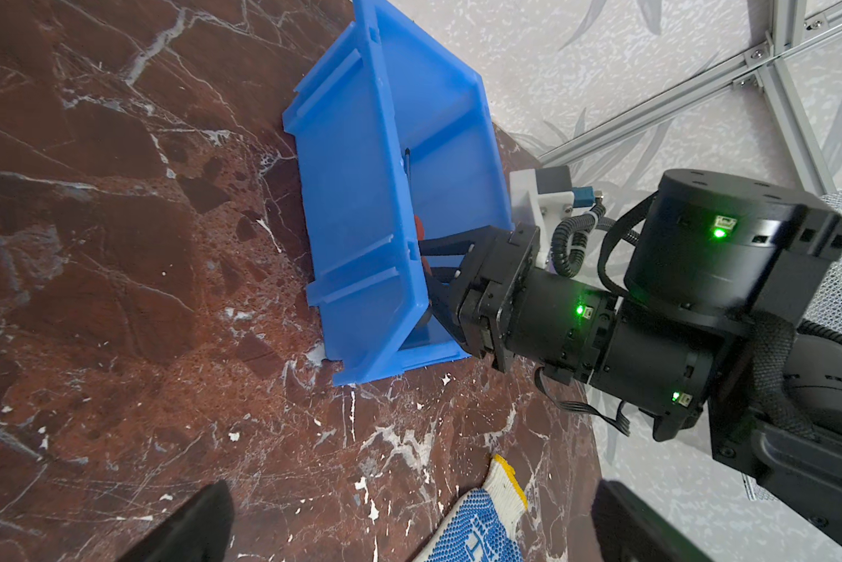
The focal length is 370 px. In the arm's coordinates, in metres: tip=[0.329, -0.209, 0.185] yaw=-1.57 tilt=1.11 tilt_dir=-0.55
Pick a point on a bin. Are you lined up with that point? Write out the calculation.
Bin: at (419, 91)
Where the gripper would land if lowered vertically: (175, 486)
Gap right in the picture: about 0.105 m
Gap up in the picture: about 0.296 m
Picture right, in the arm's axes = (cos(yaw), sin(yaw)) = (cos(-1.57), sin(-1.57)) = (0.001, -1.000)
Picture up, in the arm's axes = (-sin(yaw), cos(yaw)) = (1.000, 0.001)
Move = gap right * picture right + gap up * picture up = 0.105 * (0.001, -1.000) + 0.296 * (1.000, 0.001) = (0.296, -0.105) m
New position = tip + move = (0.329, -0.209) + (0.296, -0.105) = (0.625, -0.314) m
Distance to move = sqrt(0.296^2 + (-0.105)^2) = 0.314 m
Lined up (within 0.02 m)? 0.314 >= 0.02, so no
